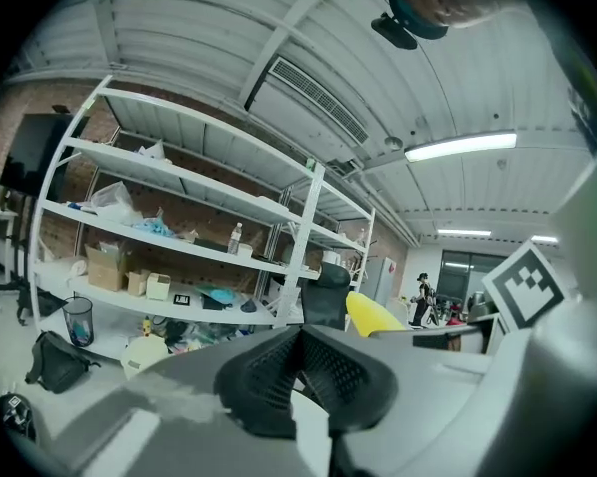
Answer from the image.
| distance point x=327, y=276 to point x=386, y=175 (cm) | 218.8 |
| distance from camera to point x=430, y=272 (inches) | 136.2 |
